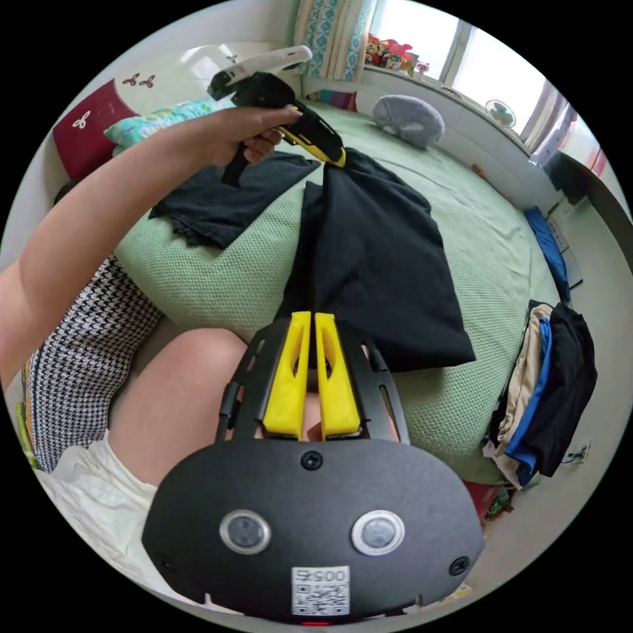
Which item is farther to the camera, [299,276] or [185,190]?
[185,190]

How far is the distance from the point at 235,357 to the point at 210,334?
4.4cm

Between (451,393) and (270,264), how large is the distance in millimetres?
355

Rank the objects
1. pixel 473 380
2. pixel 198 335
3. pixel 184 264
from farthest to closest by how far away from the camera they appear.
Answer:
pixel 184 264 → pixel 473 380 → pixel 198 335

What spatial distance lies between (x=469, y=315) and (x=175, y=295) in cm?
54.6

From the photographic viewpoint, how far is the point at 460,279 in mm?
301

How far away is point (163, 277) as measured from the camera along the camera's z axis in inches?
11.11

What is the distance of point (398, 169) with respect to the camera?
44.3 centimetres

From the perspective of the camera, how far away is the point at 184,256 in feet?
0.945

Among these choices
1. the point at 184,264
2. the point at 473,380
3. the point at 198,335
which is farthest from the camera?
the point at 184,264

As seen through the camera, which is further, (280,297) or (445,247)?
(445,247)

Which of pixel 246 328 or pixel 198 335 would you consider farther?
pixel 246 328

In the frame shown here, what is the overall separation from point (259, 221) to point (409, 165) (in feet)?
2.030

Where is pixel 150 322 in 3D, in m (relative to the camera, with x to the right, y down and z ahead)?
(-0.690, 0.007, 0.595)

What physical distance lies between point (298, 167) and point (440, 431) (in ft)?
1.996

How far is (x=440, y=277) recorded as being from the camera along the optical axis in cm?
26.3

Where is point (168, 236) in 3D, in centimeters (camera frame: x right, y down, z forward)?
(-31.2, -17.9, 29.6)

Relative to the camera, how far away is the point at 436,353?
212 millimetres

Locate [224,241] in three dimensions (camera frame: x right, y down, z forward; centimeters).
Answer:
(-16.1, -14.1, 29.0)

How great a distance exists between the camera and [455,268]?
310 millimetres

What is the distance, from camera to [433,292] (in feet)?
0.827

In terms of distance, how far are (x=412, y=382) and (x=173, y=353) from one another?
318 mm

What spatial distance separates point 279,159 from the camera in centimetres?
36.9
